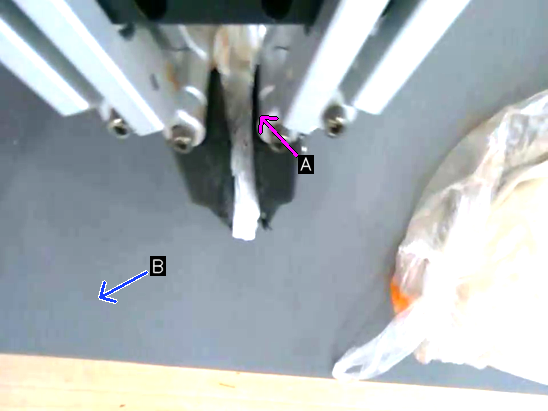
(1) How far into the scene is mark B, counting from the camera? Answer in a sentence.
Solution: It's roughly 12.7 cm from the lens.
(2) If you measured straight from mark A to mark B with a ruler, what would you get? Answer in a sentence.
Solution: They're about 10.1 cm apart.
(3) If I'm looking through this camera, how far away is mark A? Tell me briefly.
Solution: Estimated at 8.5 cm.
